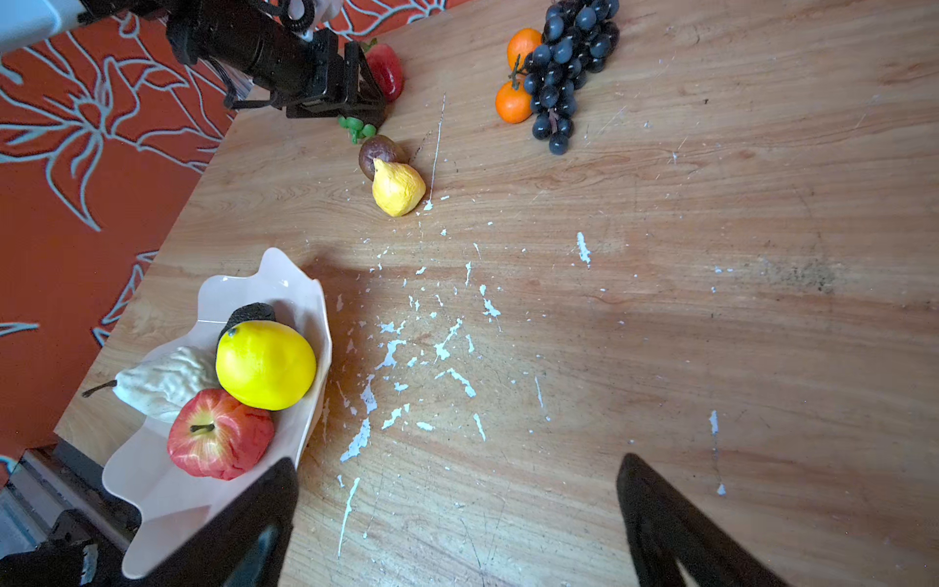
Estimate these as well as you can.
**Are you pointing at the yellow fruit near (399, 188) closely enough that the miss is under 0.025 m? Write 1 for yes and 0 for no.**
0

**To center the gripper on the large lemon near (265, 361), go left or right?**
left

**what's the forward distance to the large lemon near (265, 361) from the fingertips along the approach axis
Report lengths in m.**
0.149 m

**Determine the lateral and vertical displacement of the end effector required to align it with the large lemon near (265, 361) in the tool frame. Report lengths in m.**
left 0.152 m; down 0.084 m

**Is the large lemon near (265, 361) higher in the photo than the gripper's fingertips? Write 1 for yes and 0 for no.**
1

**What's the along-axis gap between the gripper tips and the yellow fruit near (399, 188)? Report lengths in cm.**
28.4 cm

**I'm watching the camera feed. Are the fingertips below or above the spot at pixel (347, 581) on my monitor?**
above

